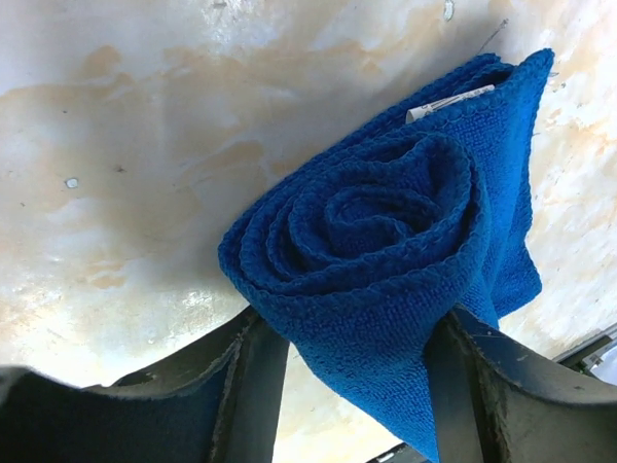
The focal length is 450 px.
The z-distance from the camera to the spot at pixel 362,343 is 11.1 centimeters.
The z-distance from the camera to the spot at pixel 458,180 is 11.4 centimeters.
The z-distance from the camera to the spot at pixel 148,202 is 11.0 centimeters.
The z-distance from the camera to the spot at pixel 143,315 is 13.0 centimeters.
The z-distance from the camera to the spot at pixel 106,205 is 10.5 centimeters.
The z-distance from the camera to the spot at pixel 11,304 is 10.8 centimeters.
From the lens, the spot at pixel 207,38 is about 9.4 centimeters away.
Between the spot at pixel 143,315 and the spot at pixel 148,202, the distance is 3.7 centimeters.
